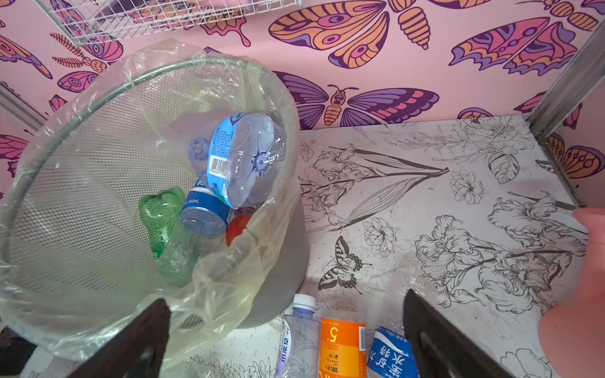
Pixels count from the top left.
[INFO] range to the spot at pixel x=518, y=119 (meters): 0.499
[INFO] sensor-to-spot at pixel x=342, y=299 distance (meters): 0.386
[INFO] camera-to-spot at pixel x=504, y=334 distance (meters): 0.342
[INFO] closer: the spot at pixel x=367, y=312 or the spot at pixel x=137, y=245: spot at pixel x=137, y=245
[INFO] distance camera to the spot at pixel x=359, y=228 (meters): 0.437
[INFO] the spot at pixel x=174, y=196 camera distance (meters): 0.324
